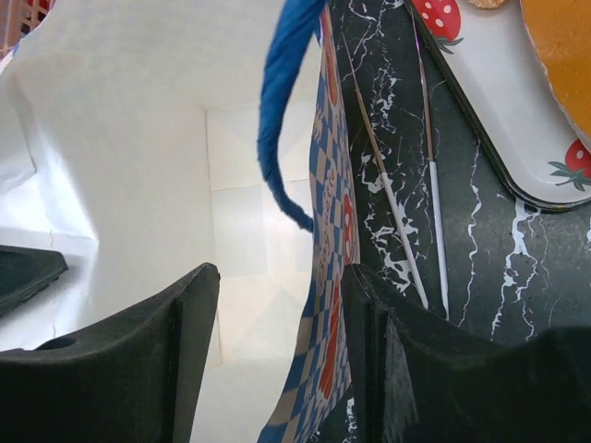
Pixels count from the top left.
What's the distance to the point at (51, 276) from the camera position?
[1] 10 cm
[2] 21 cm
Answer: 2
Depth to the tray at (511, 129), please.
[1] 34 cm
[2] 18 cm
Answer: 1
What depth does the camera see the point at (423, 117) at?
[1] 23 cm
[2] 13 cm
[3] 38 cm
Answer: 3
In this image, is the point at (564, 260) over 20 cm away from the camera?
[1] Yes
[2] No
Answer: 1
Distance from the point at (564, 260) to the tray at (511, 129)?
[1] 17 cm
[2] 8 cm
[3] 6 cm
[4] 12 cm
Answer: 4
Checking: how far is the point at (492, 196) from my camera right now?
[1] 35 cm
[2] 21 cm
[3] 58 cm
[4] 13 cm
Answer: 1
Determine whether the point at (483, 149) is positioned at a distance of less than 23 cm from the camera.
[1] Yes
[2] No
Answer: 2
